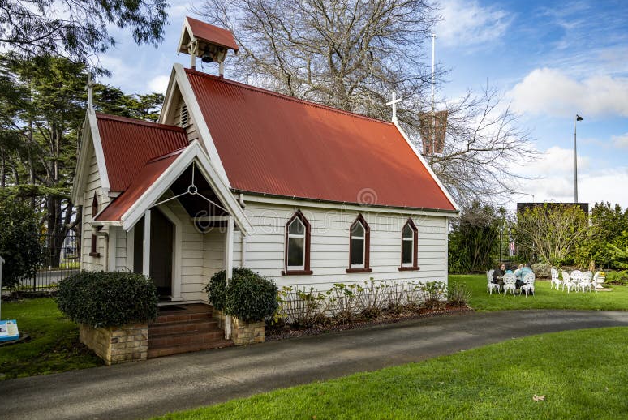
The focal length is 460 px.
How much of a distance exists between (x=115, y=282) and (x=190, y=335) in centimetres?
226

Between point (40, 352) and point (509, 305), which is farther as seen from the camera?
point (509, 305)

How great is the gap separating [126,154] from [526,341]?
437 inches

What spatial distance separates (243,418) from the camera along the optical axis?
6107mm

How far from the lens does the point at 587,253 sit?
2932cm

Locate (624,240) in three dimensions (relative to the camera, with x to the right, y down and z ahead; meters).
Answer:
(18.40, 1.80, 27.39)

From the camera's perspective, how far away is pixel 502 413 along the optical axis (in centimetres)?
627

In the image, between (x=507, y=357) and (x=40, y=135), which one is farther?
(x=40, y=135)

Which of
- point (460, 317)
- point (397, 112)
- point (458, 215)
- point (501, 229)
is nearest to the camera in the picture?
point (460, 317)

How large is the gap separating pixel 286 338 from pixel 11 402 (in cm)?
605

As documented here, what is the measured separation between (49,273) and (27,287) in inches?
118

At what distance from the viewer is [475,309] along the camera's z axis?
1709cm

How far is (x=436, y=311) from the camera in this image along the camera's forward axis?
16.2m

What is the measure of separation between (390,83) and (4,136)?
1803 cm

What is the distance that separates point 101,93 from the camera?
3543 cm

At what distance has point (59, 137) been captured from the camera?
122 ft

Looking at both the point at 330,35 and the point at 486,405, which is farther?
the point at 330,35

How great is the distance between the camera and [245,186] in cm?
1215

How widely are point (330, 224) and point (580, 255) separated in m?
22.8

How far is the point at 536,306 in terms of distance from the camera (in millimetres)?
17737

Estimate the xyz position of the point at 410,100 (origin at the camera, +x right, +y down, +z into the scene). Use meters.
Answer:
(5.21, -5.86, 24.88)

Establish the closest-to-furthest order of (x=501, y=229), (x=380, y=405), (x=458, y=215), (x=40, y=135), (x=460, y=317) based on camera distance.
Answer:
(x=380, y=405) < (x=460, y=317) < (x=458, y=215) < (x=501, y=229) < (x=40, y=135)

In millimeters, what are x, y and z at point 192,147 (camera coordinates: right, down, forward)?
(-2645, -1354, 10123)
